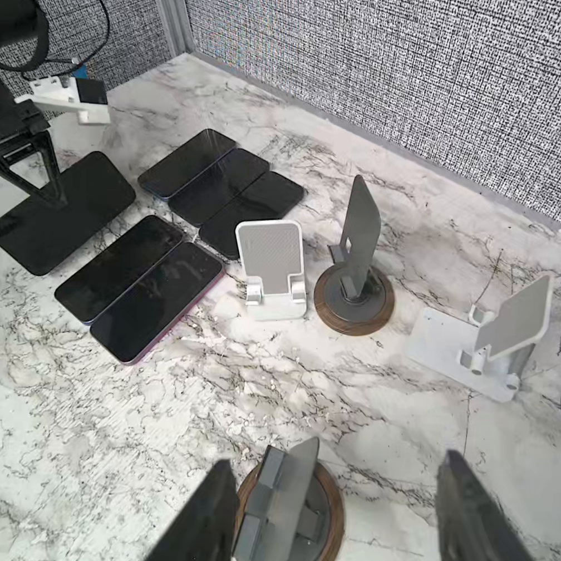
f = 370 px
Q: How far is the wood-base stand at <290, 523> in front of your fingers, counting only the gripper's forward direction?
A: Around 2.2 inches to go.
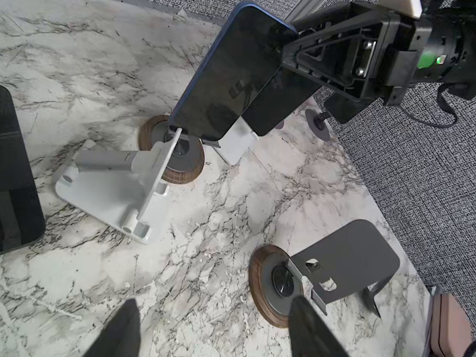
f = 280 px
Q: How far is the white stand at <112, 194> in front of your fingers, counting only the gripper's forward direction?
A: Around 7.0 inches to go.
